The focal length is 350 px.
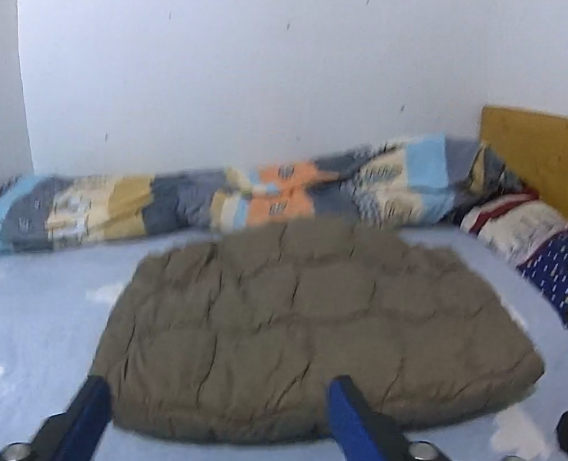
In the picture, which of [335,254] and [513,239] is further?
[513,239]

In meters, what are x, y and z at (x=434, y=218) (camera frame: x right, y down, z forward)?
(0.424, -0.046, 0.925)

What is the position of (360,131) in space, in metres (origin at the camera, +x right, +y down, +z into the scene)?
(0.305, -0.386, 1.316)

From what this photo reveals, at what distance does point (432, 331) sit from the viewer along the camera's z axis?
35.1 centimetres

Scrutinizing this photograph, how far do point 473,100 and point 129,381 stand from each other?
5.252 feet

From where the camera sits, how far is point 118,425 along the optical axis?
0.293 meters

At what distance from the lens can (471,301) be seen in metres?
0.416

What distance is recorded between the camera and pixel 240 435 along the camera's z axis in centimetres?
28.0

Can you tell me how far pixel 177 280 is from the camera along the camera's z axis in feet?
1.423

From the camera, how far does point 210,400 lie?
0.923 feet

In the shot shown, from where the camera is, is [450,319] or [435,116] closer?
[450,319]

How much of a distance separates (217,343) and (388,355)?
0.171 meters

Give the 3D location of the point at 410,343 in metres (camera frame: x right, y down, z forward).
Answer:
(0.134, 0.110, 0.333)

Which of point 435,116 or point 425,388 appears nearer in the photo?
point 425,388

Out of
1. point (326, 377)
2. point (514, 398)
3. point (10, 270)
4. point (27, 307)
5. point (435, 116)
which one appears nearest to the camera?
point (326, 377)

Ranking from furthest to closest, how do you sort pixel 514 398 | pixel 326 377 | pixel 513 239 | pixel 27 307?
pixel 513 239
pixel 27 307
pixel 514 398
pixel 326 377

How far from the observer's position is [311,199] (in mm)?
890

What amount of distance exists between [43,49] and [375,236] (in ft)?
4.663

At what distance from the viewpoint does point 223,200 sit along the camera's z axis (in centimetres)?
86.4

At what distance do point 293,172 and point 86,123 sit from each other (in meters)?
0.845

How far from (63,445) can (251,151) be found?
128.8cm

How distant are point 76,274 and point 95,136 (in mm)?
771

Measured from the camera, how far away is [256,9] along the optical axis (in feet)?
3.693
